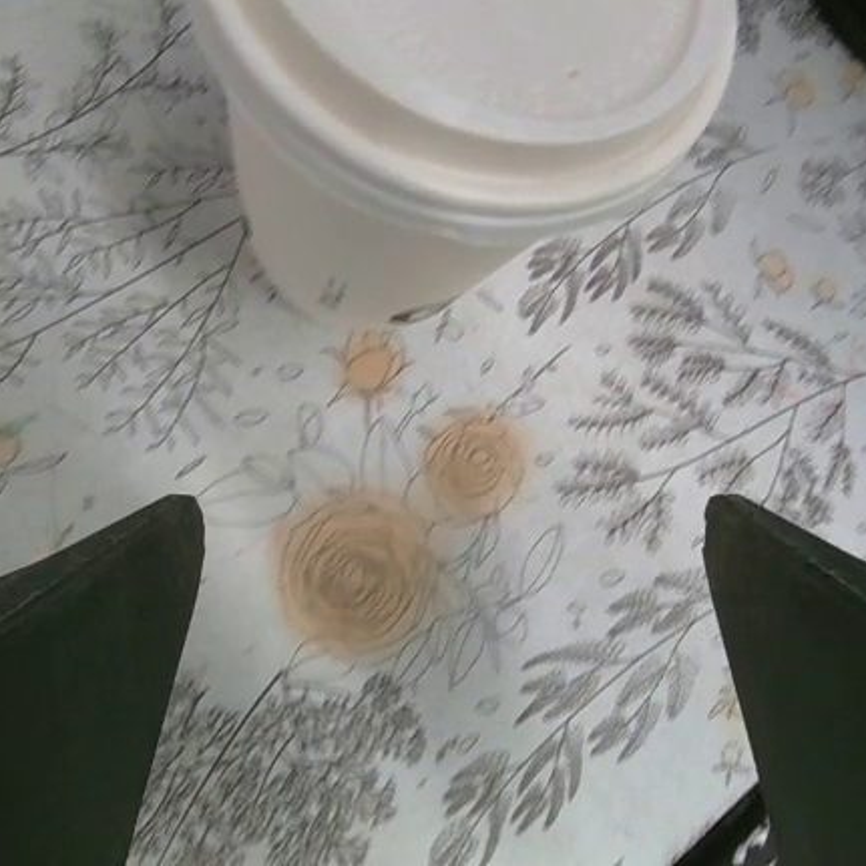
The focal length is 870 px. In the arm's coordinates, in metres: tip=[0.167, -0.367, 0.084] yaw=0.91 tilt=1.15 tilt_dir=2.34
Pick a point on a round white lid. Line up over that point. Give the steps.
Round white lid: at (525, 17)
Going straight down, the gripper lands at: (367, 538)
Error right in the picture ≈ -0.004 m
Error up in the picture ≈ 0.064 m
Picture right, in the arm's axes = (cos(yaw), sin(yaw)) = (cos(0.91), sin(0.91)) = (0.614, 0.790)
Picture up, in the arm's axes = (-sin(yaw), cos(yaw)) = (-0.790, 0.614)
Move = error right · picture right + error up · picture up = -0.004 · (0.614, 0.790) + 0.064 · (-0.790, 0.614) = (-0.053, 0.036) m
Target = tip + move = (0.167, -0.367) + (-0.053, 0.036) = (0.114, -0.331) m
Length of the move = √((-0.053)² + 0.036²) = 0.064 m
Lined up already (within 0.02 m)? 0.064 ≥ 0.02, so no
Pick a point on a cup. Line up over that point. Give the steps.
Cup: at (473, 51)
Going straight down, the gripper lands at: (367, 538)
Error right in the picture ≈ -0.011 m (measured in the arm's xy plane; from this camera angle, the point appears right of the landing spot)
Error up in the picture ≈ 0.057 m
Picture right, in the arm's axes = (cos(yaw), sin(yaw)) = (cos(0.91), sin(0.91)) = (0.614, 0.790)
Picture up, in the arm's axes = (-sin(yaw), cos(yaw)) = (-0.790, 0.614)
Move = error right · picture right + error up · picture up = -0.011 · (0.614, 0.790) + 0.057 · (-0.790, 0.614) = (-0.052, 0.026) m
Target = tip + move = (0.167, -0.367) + (-0.052, 0.026) = (0.115, -0.341) m
Length of the move = √((-0.052)² + 0.026²) = 0.058 m
Lined up already (within 0.02 m)? 0.058 ≥ 0.02, so no
